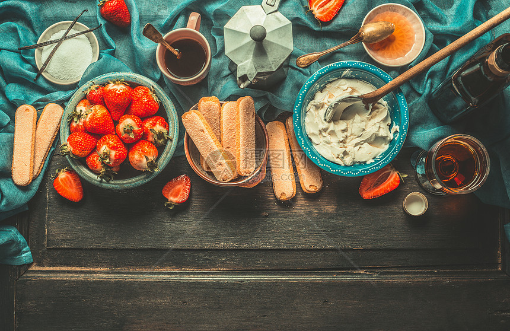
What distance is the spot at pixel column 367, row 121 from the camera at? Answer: Somewhere near 54 centimetres.
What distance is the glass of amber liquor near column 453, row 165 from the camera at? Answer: Somewhere near 56 centimetres.
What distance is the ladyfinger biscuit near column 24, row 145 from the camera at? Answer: Somewhere near 56 centimetres.
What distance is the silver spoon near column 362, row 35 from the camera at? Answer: Somewhere near 54 centimetres.
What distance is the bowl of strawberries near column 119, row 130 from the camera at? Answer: Somewhere near 53 centimetres.
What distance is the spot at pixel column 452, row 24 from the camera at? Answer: Somewhere near 58 centimetres.
